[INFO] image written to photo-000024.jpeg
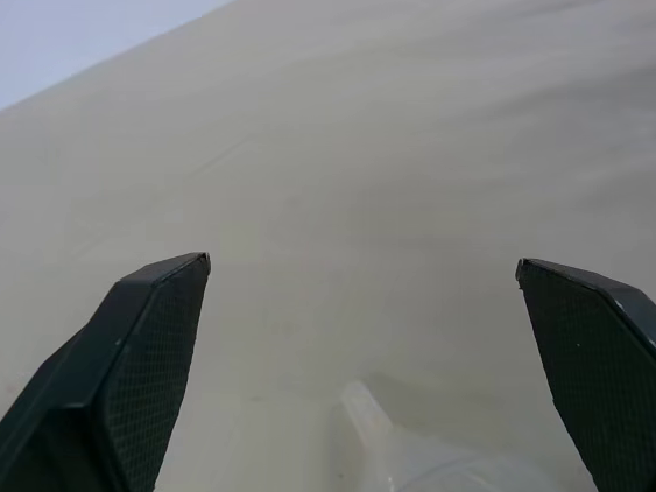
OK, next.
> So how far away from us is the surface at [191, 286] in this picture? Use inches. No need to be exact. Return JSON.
{"result_in": 4}
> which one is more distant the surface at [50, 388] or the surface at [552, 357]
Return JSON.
{"result": "surface at [552, 357]"}
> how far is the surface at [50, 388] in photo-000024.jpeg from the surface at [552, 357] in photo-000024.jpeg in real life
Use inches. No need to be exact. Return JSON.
{"result_in": 3}
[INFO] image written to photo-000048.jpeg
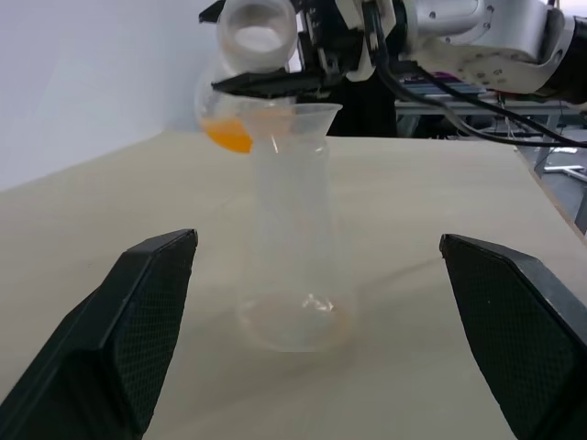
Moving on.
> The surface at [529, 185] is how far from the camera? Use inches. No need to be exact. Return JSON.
{"result_in": 20}
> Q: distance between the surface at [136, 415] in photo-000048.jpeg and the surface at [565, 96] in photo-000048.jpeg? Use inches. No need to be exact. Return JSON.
{"result_in": 14}
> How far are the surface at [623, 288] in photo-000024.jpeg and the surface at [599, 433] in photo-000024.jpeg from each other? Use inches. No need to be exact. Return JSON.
{"result_in": 1}
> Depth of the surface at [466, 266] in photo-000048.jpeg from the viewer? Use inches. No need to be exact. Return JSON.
{"result_in": 3}
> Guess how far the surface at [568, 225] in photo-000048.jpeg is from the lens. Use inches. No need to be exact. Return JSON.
{"result_in": 16}
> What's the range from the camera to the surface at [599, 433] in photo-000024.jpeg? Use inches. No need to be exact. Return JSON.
{"result_in": 3}
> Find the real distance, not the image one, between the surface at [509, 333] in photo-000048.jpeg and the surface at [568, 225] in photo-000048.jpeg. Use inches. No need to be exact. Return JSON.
{"result_in": 17}
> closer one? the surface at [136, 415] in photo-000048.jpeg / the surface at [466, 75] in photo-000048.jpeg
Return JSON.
{"result": "surface at [136, 415] in photo-000048.jpeg"}
